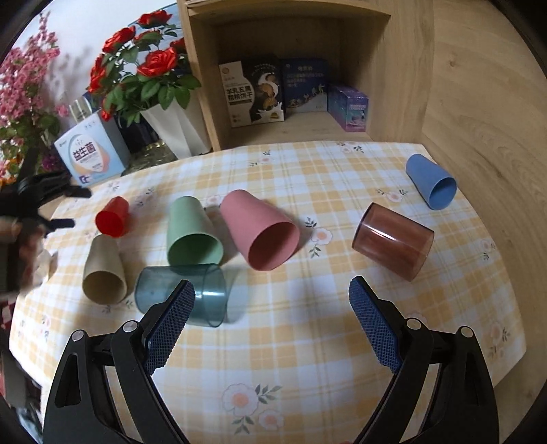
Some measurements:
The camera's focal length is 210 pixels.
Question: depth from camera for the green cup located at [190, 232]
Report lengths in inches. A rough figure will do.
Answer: 9 in

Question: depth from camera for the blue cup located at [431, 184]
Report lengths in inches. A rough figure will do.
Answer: 11 in

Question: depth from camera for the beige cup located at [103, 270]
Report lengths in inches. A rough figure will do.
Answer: 8 in

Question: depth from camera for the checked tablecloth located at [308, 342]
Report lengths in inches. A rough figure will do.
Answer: 8 in

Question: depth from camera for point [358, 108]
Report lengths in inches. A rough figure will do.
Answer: 19 in

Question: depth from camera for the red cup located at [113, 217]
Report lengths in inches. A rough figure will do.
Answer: 13 in

